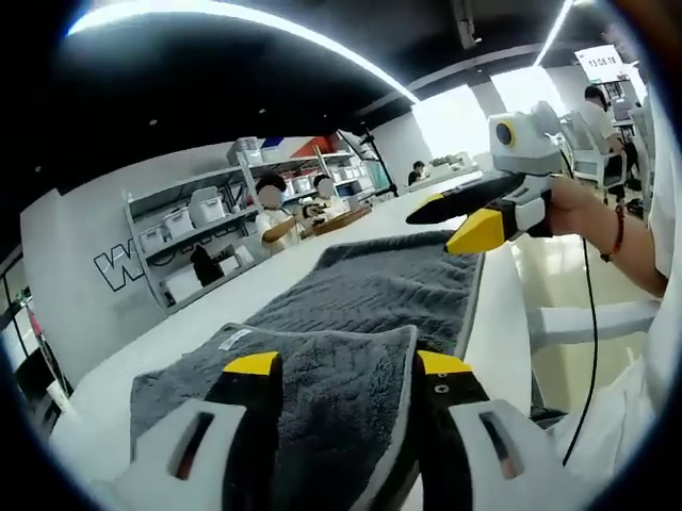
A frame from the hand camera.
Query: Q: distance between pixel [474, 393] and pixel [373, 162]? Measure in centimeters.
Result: In the real scene, pixel [474, 393] and pixel [373, 162] are separated by 213.8 cm, point to point.
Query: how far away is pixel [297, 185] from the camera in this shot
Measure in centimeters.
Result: Seen from the camera, pixel [297, 185] lies at a depth of 313.7 cm.
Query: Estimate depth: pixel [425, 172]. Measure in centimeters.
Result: The estimated depth of pixel [425, 172] from the camera is 333.6 cm.
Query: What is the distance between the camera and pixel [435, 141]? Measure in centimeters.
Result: From where the picture was taken, pixel [435, 141] is about 468.8 cm away.
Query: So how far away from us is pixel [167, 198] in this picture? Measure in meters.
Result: Pixel [167, 198] lies at roughly 1.915 m from the camera.
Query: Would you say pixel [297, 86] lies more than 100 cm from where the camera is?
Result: Yes.
